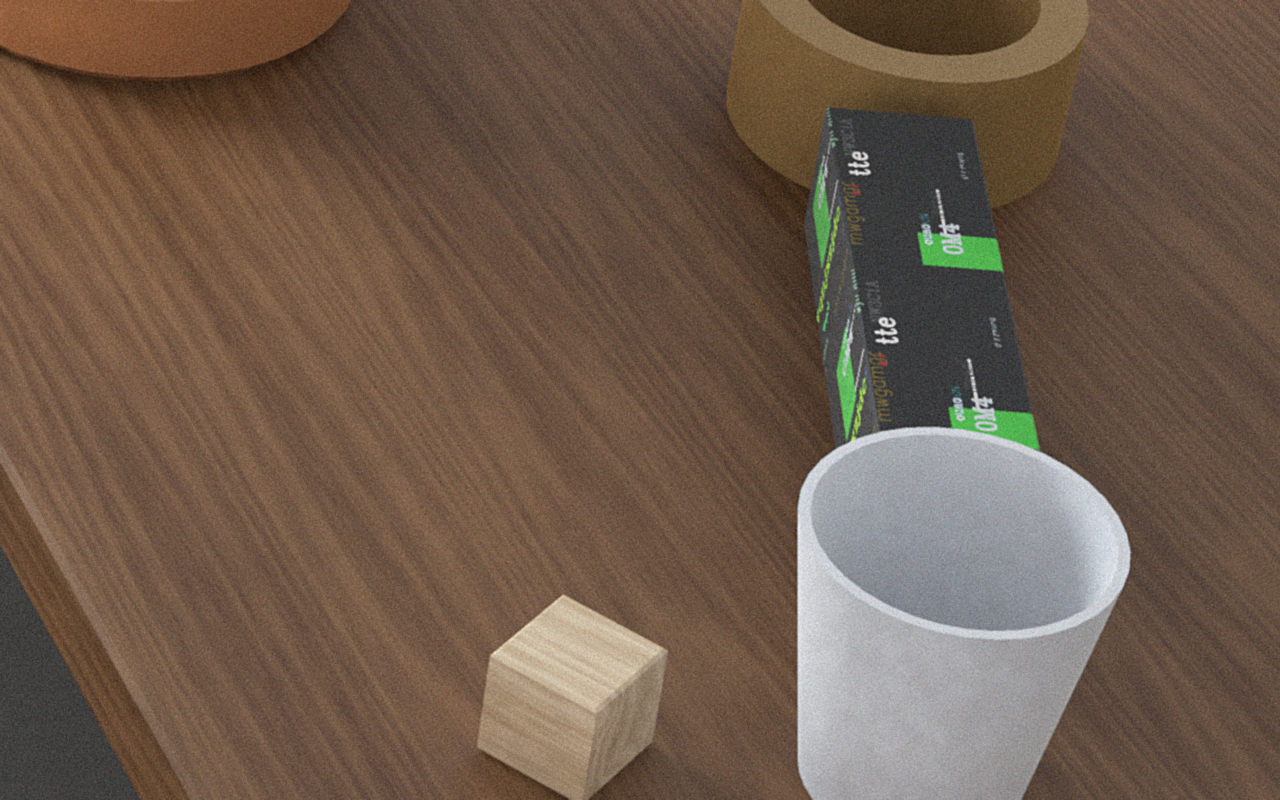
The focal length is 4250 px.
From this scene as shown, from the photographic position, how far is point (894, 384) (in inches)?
45.00

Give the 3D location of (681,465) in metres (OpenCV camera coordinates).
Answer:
(0.011, 0.018, 1.174)

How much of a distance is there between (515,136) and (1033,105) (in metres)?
0.16

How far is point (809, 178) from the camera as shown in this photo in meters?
1.29

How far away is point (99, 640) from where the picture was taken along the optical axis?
1087 millimetres

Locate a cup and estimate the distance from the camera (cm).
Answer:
(954,566), 108.4 cm

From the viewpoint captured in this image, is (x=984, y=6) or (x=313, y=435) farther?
(x=984, y=6)

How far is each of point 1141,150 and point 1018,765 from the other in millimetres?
340

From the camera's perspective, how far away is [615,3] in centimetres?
136.5

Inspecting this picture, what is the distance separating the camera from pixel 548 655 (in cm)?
105.2

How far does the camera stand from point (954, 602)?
3.569ft

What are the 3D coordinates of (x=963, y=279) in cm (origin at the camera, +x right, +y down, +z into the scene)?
(9.0, -3.4, 118.7)

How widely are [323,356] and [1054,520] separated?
0.23m

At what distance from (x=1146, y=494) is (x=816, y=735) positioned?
178 millimetres

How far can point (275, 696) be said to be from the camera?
3.527 ft

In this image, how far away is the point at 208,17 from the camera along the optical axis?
1.28 meters

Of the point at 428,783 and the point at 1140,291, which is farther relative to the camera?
the point at 1140,291

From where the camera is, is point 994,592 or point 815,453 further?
point 815,453
